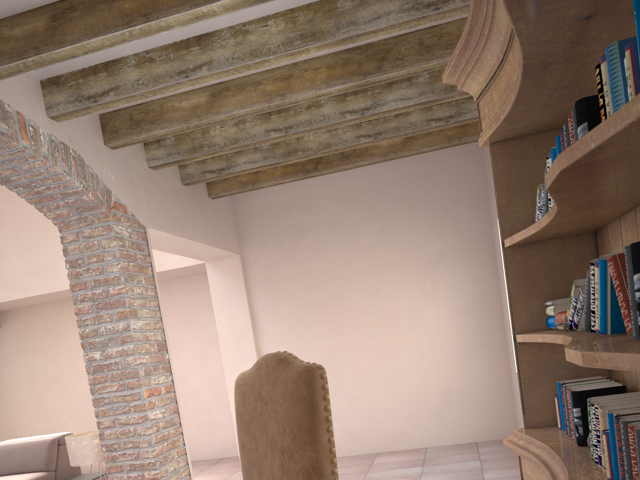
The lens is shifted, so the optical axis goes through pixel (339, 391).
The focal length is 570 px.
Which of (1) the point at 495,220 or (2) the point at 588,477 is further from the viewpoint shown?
(1) the point at 495,220

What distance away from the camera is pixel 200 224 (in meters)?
4.98

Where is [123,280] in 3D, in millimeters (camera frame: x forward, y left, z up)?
(3696, 1408, 721)

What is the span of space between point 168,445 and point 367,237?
115 inches

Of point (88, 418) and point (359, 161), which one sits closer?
point (359, 161)

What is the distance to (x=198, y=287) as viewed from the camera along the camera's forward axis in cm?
677

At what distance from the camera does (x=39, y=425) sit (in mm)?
7439

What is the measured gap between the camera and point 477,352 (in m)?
5.57

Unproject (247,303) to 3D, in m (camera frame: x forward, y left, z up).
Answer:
(5.88, 0.96, 0.91)

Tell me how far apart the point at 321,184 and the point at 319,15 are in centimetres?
286

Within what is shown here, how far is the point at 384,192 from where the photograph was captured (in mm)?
5551

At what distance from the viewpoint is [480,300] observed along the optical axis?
18.1ft

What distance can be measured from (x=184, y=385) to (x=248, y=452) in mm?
5234

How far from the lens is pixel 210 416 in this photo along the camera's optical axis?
694 cm

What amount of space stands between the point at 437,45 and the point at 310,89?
76 centimetres

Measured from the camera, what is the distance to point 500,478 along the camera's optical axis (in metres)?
4.32

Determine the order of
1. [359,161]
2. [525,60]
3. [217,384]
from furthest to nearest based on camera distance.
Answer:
[217,384], [359,161], [525,60]

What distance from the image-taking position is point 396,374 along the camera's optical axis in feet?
18.9

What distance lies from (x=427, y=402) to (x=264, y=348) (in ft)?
5.89

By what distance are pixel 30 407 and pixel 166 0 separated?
630 centimetres

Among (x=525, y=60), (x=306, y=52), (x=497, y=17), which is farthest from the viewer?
(x=306, y=52)

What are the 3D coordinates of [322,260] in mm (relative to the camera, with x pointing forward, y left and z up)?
(5752, 166, 1331)

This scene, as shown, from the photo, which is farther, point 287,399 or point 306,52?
point 306,52
